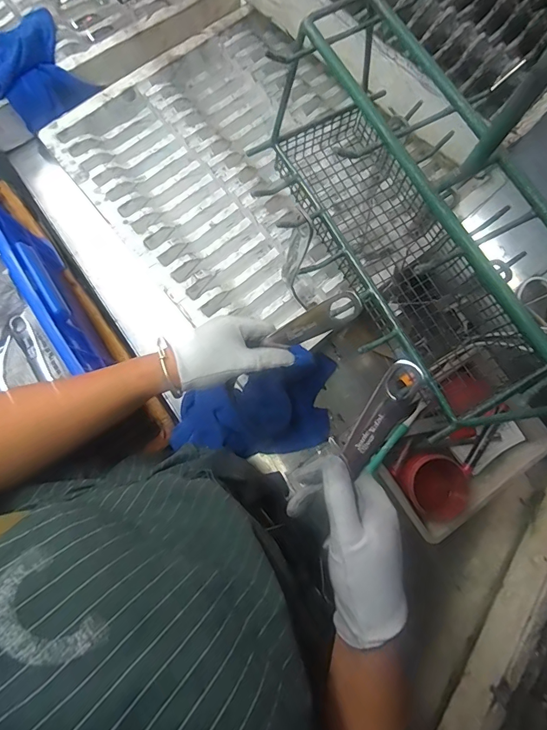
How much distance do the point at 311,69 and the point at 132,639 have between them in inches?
32.20

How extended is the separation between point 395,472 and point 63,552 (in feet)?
1.59

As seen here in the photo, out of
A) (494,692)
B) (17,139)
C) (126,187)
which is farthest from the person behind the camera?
(17,139)

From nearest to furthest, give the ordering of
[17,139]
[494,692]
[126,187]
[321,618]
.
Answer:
1. [321,618]
2. [494,692]
3. [126,187]
4. [17,139]

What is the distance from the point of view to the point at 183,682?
0.23 meters

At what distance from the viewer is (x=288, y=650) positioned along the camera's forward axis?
0.29 meters

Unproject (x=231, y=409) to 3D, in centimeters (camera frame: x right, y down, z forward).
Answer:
(-5.7, 5.6, 57.1)

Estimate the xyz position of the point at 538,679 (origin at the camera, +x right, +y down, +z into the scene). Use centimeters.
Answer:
(33.0, 38.5, 55.3)

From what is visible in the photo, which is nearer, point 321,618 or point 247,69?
point 321,618

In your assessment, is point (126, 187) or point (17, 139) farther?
point (17, 139)

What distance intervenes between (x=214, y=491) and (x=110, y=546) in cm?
11.0

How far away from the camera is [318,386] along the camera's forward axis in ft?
2.15

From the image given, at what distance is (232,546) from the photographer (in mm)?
330

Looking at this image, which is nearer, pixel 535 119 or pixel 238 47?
pixel 535 119

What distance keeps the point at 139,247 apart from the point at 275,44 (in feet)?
1.48

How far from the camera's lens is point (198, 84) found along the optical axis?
0.67 m

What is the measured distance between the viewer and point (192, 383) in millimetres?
391

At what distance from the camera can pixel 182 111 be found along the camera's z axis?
0.63 m

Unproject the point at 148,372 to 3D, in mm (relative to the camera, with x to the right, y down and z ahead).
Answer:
(-118, 4, 392)

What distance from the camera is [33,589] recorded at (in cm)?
22.2

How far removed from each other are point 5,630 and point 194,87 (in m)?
0.77

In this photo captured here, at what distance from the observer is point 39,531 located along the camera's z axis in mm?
250

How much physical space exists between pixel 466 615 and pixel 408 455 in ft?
0.77
